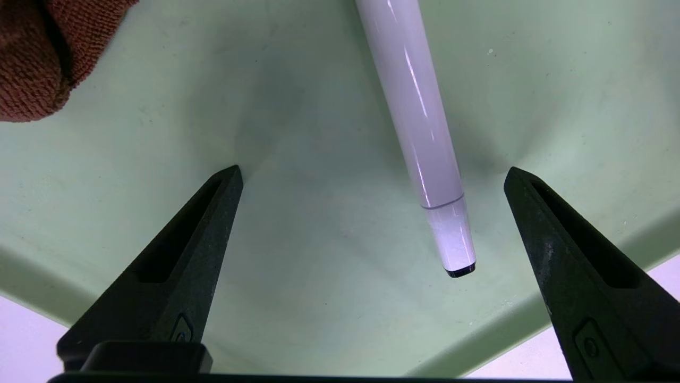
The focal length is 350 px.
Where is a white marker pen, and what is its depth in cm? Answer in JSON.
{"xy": [390, 16], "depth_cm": 8.6}
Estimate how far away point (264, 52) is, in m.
0.101
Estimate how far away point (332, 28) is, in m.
0.099
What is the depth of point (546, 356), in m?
0.180
